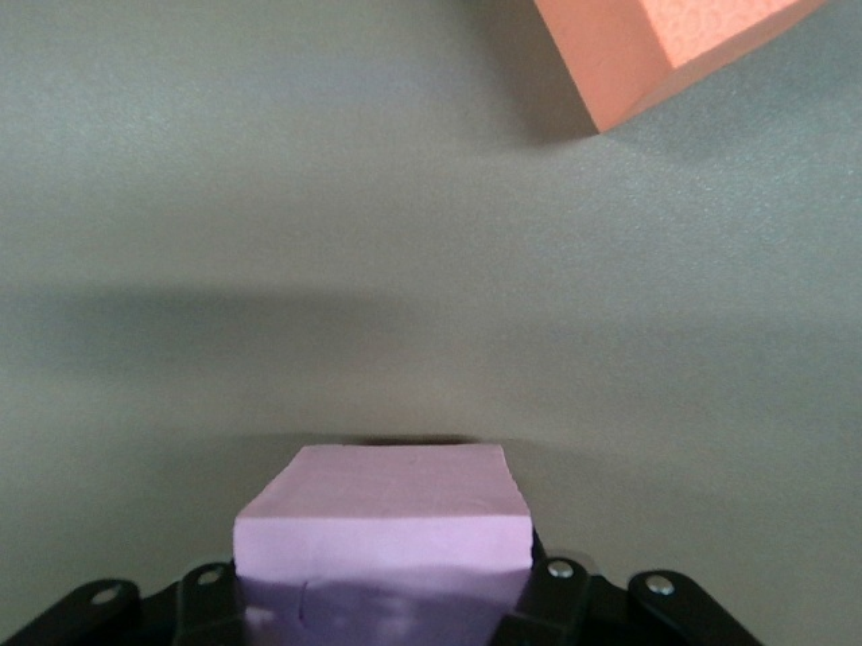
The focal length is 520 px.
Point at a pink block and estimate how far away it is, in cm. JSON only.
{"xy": [372, 545], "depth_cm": 10.9}
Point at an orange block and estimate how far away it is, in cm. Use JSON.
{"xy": [633, 53], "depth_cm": 11.8}
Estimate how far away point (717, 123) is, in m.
0.163
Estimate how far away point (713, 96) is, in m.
0.162
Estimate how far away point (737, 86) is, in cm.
16.1
